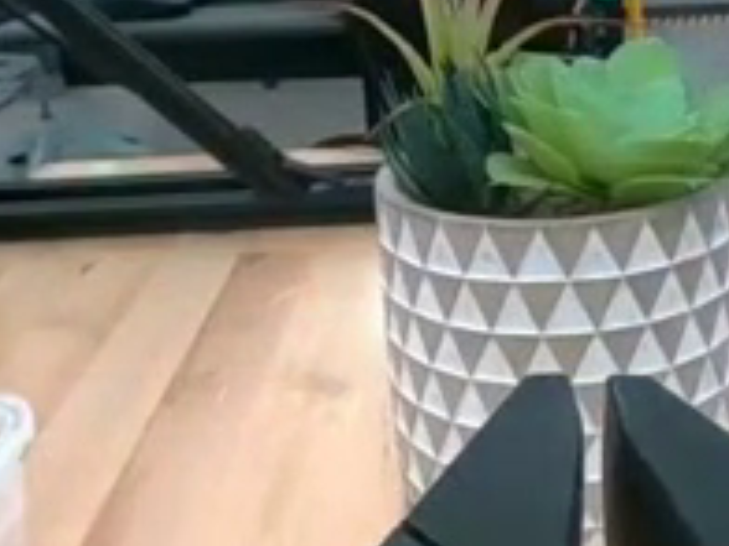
Operator: From this vantage point, how far off is the point at (437,139)? Round it.
Robot: Approximately 0.40 metres.
Operator: Tell me how far into the scene the point at (548,540) sits, measured from the camera. Round it.
Robot: Roughly 0.07 metres from the viewpoint.
Operator: From the viewpoint of this shot, is the point at (262,39) under 2 metres away?
Robot: Yes
Operator: So how far away from us is the point at (727,276) in this picture? Round it.
Robot: It's roughly 0.39 metres from the lens.
Operator: Range to the point at (418,180)? Round it.
Robot: About 0.40 metres from the camera.
Operator: Find the distance between the point at (158,280) and the camera. Round it.
Robot: 0.71 metres or so.
Operator: What is the depth value of the point at (9,243)? Round it.
Robot: 0.80 metres, roughly.
Operator: Taking depth into account, what's the distance between the point at (158,280) and the point at (548,540)? Round it.
Robot: That's roughly 0.65 metres.
